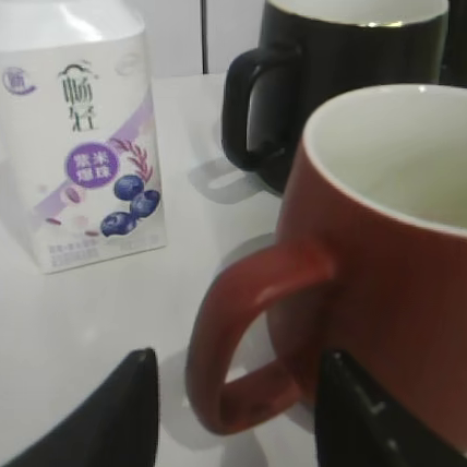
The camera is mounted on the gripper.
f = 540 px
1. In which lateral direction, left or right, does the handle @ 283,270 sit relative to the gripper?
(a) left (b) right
b
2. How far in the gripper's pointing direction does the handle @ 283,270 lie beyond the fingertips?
0.7 inches
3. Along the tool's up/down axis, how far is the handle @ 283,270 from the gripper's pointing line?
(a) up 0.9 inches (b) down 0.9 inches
a
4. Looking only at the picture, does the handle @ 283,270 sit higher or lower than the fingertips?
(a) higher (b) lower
a
